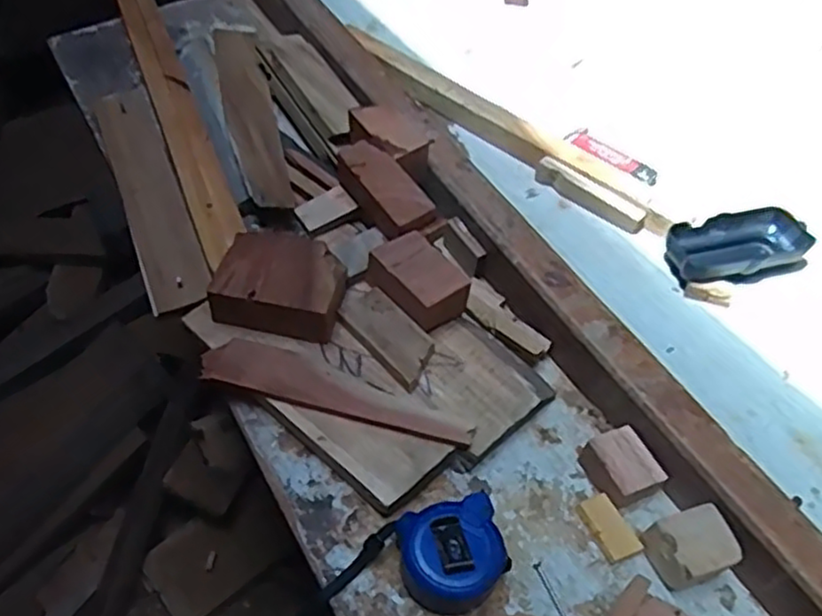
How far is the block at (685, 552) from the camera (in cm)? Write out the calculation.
Opposite edges: (652, 566), (730, 528)
True size across the line of sight ≈ 5.3 cm
Apparent size = √((730 - 652)² + (566 - 528)²) = 87 px
Focal length ≈ 700 px
Depth = focal length × true size / apparent size = 700 × 5.3 / 87 = 42.6 cm
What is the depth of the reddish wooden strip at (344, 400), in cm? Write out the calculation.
Opposite edges: (206, 354), (474, 431)
True size across the line of sight ≈ 19.2 cm
Apparent size = √((474 - 206)² + (431 - 354)²) = 279 px
Depth = focal length × true size / apparent size = 700 × 19.2 / 279 = 48.2 cm
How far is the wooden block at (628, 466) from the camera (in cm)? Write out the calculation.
Opposite edges: (596, 434), (642, 498)
True size across the line of sight ≈ 5.2 cm
Apparent size = √((642 - 596)² + (498 - 434)²) = 79 px
Depth = focal length × true size / apparent size = 700 × 5.2 / 79 = 46.1 cm
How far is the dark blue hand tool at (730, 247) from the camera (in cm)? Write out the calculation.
Opposite edges: (664, 260), (815, 238)
True size across the line of sight ≈ 12.4 cm
Apparent size = √((815 - 664)² + (260 - 238)²) = 153 px
Depth = focal length × true size / apparent size = 700 × 12.4 / 153 = 56.7 cm
